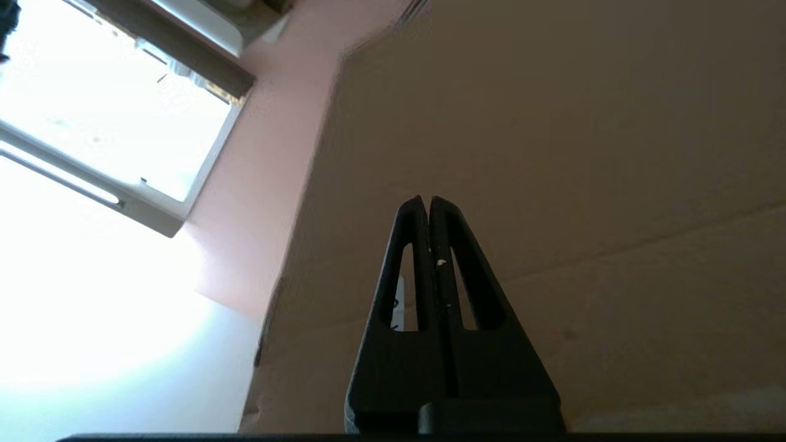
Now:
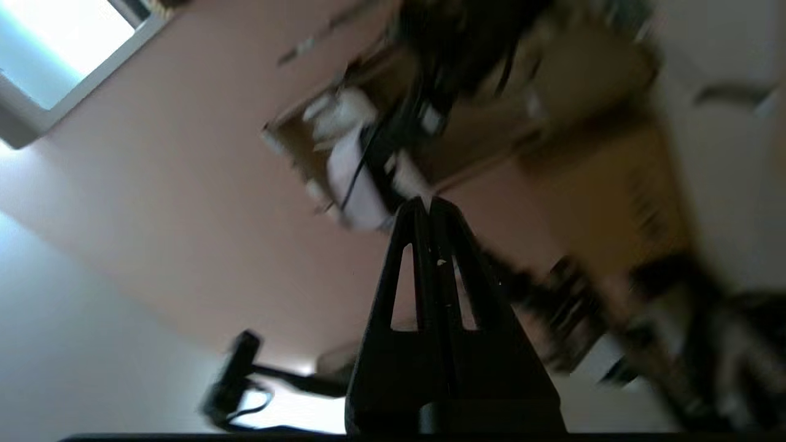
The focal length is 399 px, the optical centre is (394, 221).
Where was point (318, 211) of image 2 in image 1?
hidden
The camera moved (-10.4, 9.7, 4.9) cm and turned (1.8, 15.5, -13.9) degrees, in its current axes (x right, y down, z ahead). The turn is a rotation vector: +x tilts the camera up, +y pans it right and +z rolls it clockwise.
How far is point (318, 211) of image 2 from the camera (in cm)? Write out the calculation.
Same point in image 1: hidden, so can't triangulate
Depth by eye ≈ 189.6 cm
